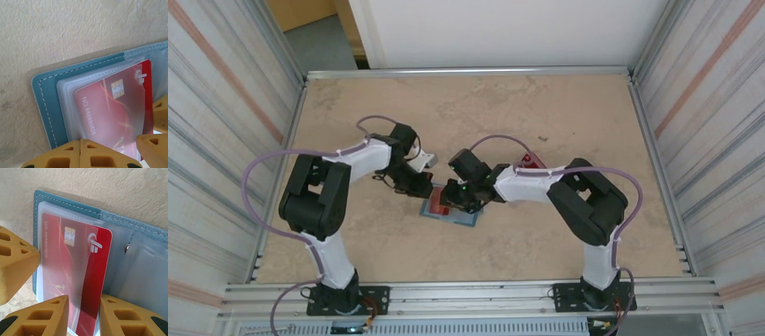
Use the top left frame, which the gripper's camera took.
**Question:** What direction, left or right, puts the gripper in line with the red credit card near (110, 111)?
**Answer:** right

